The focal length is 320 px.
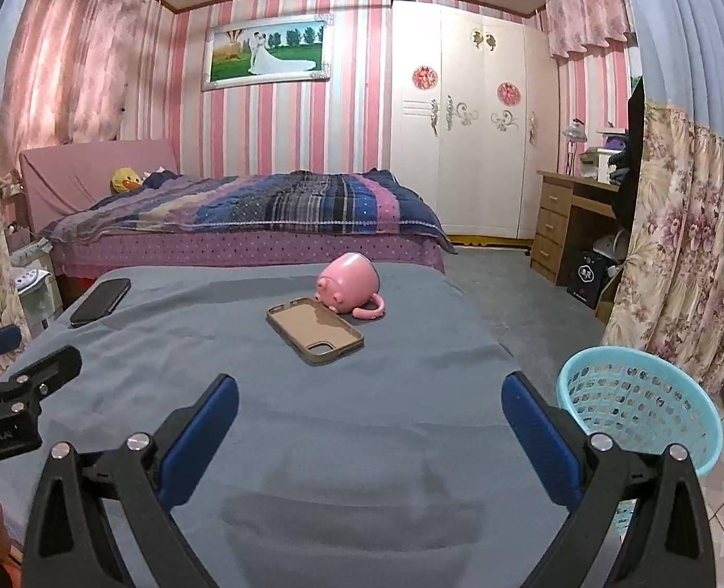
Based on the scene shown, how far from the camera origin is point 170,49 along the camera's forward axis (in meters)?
2.233

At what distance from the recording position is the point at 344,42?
2.400 meters

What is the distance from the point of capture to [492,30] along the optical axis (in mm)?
1892

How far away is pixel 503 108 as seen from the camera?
2.195 meters

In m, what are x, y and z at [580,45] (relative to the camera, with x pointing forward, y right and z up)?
(1.540, 1.767, 1.995)

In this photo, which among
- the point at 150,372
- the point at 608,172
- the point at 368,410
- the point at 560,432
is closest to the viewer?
the point at 560,432

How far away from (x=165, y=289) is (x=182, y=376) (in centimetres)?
25.1

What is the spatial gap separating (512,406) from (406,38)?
279.9 centimetres

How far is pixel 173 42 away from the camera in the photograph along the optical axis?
2.201 meters

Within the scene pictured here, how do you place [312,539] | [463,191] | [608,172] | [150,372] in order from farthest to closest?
[463,191], [608,172], [150,372], [312,539]

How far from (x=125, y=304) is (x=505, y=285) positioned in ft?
6.340

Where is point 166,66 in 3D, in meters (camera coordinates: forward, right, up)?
(2.301, -2.107, 2.383)

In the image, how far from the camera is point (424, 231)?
1188 mm

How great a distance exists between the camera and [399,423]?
269 millimetres

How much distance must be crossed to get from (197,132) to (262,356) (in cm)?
330.3

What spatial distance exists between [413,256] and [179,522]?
1.158 m

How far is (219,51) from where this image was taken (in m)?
2.334

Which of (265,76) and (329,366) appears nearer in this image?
(329,366)

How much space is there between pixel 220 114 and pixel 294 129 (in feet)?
2.676

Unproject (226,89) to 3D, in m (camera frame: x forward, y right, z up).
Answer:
(2.530, -1.367, 2.026)

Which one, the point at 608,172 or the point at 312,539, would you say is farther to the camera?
the point at 608,172

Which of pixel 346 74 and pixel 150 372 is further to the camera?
pixel 346 74

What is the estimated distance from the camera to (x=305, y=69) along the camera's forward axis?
2504 mm
